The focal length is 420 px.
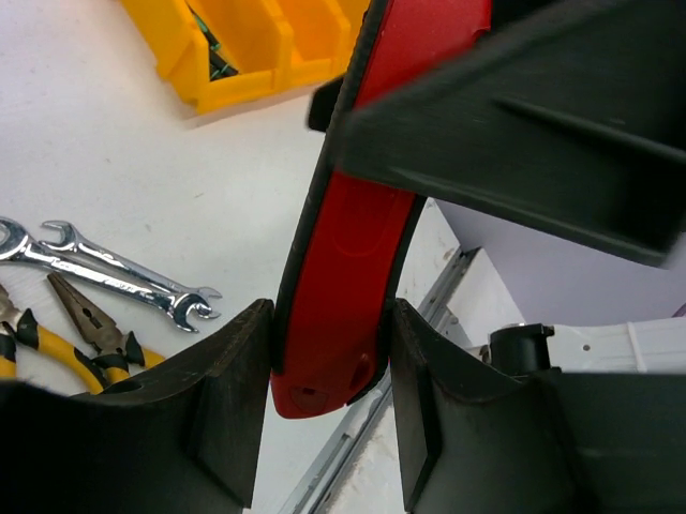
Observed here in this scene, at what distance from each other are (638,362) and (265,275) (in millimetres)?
371

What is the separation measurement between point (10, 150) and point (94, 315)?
0.135m

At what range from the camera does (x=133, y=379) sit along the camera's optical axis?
7.8 centimetres

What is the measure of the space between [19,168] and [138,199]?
0.272 ft

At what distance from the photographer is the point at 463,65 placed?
0.280ft

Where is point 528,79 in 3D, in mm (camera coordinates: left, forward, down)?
(-39, 88, -39)

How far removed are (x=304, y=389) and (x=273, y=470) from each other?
0.277 metres

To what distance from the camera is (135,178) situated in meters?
0.360

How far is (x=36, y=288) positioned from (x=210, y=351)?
0.264 meters

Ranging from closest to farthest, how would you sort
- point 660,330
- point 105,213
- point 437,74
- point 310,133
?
point 437,74
point 105,213
point 660,330
point 310,133

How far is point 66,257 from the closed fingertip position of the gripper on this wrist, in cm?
24.8

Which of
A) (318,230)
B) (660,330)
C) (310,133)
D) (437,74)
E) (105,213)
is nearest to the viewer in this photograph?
(437,74)

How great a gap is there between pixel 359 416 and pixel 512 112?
0.421 metres

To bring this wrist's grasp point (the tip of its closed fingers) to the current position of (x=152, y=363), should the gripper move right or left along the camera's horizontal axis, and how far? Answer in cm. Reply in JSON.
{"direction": "left", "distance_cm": 13.9}

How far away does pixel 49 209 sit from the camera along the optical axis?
306mm

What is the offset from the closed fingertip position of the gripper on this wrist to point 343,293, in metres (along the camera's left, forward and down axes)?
(-0.005, -0.026, -0.007)

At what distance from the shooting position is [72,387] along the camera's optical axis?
0.283 metres

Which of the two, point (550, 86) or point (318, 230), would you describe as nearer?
point (550, 86)

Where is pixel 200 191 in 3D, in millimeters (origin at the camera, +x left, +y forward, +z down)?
(139, 402, -69)

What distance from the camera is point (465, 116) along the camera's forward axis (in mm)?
89

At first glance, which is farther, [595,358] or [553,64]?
[595,358]

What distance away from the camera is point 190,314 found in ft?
1.166

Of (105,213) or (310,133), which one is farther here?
(310,133)

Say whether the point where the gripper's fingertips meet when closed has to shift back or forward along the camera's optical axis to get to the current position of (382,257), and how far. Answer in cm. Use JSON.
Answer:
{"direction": "back", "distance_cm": 2.8}

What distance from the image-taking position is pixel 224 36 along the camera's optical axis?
18.73 inches

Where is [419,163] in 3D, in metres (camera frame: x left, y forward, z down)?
(-0.016, 0.091, -0.022)

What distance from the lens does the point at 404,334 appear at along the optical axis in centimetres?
10.7
